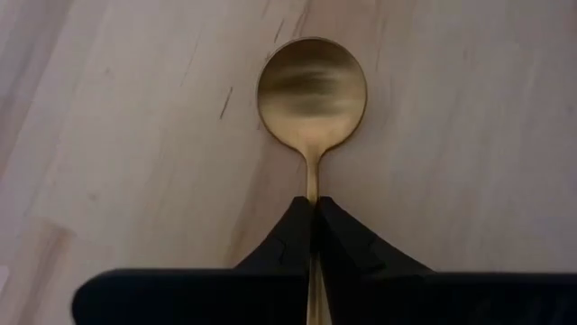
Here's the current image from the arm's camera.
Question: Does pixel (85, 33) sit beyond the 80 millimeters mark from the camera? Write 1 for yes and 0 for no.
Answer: 1

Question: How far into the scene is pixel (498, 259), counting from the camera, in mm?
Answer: 91 millimeters

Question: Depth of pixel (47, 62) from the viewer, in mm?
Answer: 118 millimeters

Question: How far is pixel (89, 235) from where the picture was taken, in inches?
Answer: 4.4 inches

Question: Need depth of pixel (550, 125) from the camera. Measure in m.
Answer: 0.091 meters

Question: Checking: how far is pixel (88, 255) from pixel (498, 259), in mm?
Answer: 145 millimeters

